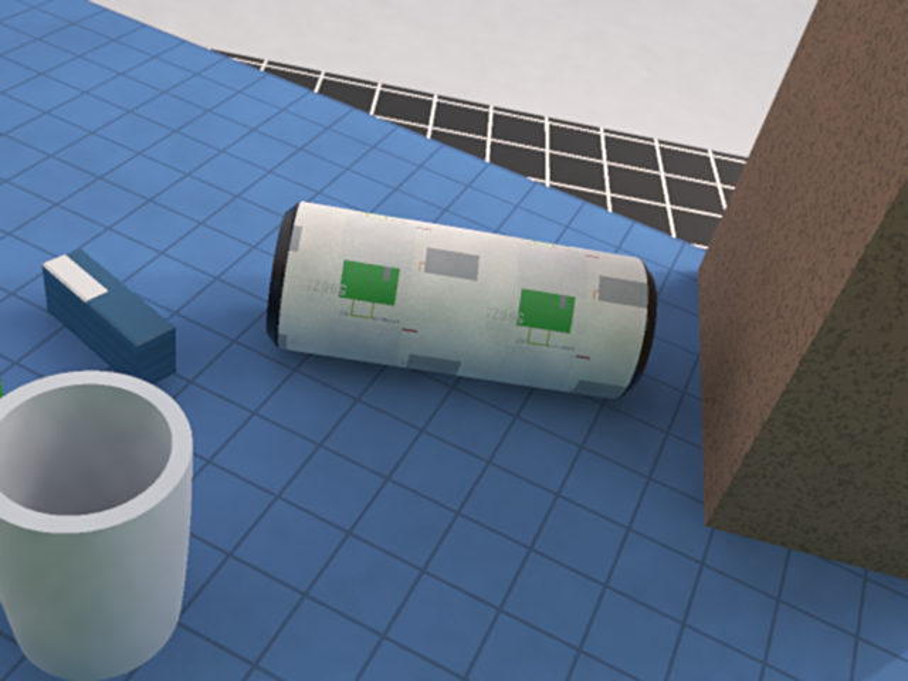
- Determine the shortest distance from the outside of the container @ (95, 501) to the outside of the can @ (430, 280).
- 80 mm.
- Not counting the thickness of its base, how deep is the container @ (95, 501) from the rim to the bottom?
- 59 mm.
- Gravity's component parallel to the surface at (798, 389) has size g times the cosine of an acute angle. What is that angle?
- 0 deg.
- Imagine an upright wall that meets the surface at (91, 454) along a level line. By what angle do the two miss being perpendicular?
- 88 deg.
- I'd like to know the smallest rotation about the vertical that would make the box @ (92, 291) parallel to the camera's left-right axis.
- 40 deg.
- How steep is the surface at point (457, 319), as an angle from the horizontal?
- 65 deg.
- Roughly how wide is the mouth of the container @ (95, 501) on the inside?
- 40 mm.
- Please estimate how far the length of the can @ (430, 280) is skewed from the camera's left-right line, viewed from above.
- 1 deg.
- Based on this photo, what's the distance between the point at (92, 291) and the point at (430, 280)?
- 115 mm.
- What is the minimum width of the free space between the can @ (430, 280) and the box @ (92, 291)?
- 30 mm.
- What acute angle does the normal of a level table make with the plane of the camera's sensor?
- 41 deg.
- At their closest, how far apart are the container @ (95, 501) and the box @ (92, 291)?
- 59 mm.
